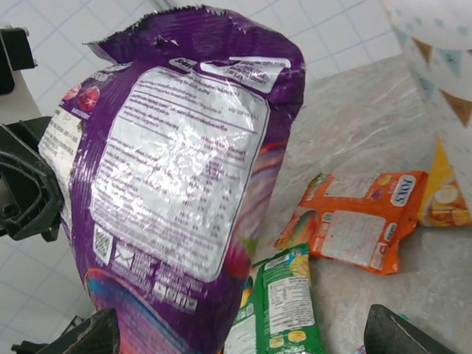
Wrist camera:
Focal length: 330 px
Question: What direction, left or right, puts the gripper in line with the green packet seen at (276, 329)?
Answer: right

Question: What direction, left or right, puts the gripper in line with the yellow packet seen at (447, 198)?
Answer: right

Question: Tool tip moves 500 mm along its heading. Still short of the yellow packet seen at (447, 198) afterwards? True or false?
Answer: False

Question: if the hand moves 300 mm straight ahead, does it still fall short of the green packet seen at (276, 329)
True or false?
Answer: False

Question: In the gripper's own coordinates, how far up or down is the green packet seen at (276, 329) from its approach axis (millimeters)? Just the number. Use signs: + is up.
Answer: -197

